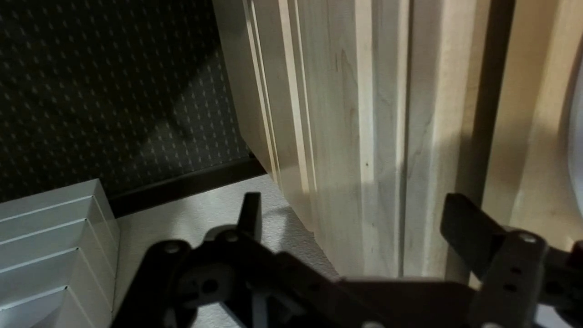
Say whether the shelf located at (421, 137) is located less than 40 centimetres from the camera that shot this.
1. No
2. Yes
2. Yes
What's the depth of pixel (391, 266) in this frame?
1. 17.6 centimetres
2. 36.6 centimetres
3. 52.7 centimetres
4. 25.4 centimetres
4. 25.4 centimetres
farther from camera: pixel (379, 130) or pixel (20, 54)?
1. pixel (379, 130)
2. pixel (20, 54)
2. pixel (20, 54)
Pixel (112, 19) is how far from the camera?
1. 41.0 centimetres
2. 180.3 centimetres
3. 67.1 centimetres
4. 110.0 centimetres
3. 67.1 centimetres
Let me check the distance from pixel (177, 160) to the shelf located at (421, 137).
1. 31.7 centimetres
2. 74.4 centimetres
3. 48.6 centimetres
2. 74.4 centimetres
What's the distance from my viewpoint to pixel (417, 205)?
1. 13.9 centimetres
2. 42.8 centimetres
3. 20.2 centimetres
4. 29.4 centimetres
3. 20.2 centimetres
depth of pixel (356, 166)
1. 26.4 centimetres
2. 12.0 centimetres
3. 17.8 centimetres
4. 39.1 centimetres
1. 26.4 centimetres
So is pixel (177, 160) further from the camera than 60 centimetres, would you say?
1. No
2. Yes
2. Yes
